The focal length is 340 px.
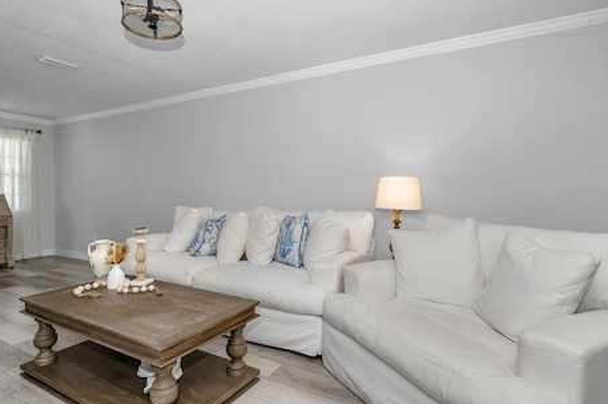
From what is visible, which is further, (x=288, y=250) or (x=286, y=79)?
(x=286, y=79)

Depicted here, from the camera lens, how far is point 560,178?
2587 mm

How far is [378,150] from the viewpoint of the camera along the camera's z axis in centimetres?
319

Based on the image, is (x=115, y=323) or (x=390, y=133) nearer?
(x=115, y=323)

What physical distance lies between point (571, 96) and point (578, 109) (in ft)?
0.34

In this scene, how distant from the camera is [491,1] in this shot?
2.34m

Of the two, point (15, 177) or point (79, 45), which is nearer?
point (79, 45)

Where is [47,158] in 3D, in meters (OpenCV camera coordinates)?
(-4.39, -0.73, 5.53)

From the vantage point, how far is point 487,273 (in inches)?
77.9

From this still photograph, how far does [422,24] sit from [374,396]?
8.21 ft

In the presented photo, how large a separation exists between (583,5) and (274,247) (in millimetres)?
2699

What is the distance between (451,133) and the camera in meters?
2.92

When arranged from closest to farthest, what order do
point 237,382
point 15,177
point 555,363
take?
1. point 555,363
2. point 237,382
3. point 15,177

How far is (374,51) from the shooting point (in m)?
3.09

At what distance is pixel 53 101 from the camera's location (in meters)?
4.47

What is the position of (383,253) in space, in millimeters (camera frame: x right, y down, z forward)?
(719, 480, 3195)

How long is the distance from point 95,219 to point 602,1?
19.9 ft

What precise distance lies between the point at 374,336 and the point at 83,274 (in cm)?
420

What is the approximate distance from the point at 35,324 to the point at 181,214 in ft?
5.15

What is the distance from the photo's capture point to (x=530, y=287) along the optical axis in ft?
5.03

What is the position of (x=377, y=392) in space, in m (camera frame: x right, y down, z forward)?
(0.34, 0.92, 1.63)

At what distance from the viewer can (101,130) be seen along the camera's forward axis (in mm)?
5048

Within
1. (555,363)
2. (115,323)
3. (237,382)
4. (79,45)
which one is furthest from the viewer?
(79,45)
